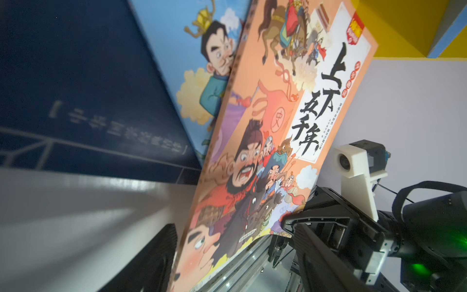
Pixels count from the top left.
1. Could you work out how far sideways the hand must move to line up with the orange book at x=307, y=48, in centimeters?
Measured left/right from the fingertips, the orange book at x=307, y=48 sits 5 cm to the right.
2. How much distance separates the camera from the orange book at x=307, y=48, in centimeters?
The scene depth at the orange book at x=307, y=48 is 11 cm.
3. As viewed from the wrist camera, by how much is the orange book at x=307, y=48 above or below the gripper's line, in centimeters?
In the eye-in-hand camera, the up/down gap between the gripper's aim and the orange book at x=307, y=48 is 9 cm up.
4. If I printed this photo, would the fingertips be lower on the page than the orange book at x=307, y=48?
Yes.
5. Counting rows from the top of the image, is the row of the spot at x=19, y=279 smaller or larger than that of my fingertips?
The row number is larger for the spot at x=19, y=279.
